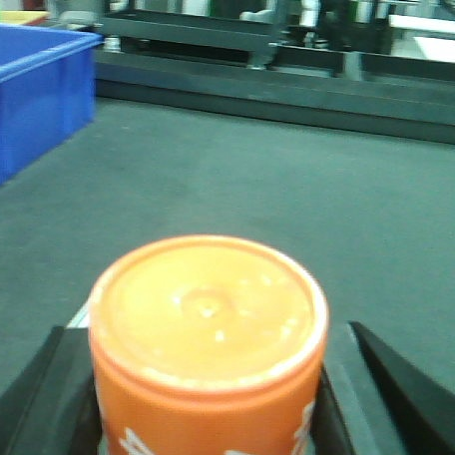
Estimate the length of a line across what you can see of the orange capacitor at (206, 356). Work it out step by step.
Real span ≈ 4.2 cm
Edges: (92, 356), (323, 356)
Span in the image = 323 - 92 = 231 px
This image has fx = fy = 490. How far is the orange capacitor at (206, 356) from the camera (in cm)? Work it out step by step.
Depth = focal length * real span / span in the image = 490 * 4.2 / 231 = 8.9 cm
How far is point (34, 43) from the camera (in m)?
0.993
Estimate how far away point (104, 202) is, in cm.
74.8
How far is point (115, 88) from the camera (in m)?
1.189
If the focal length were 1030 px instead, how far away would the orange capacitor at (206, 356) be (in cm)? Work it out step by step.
Depth = focal length * real span / span in the image = 1030 * 4.2 / 231 = 18.7 cm
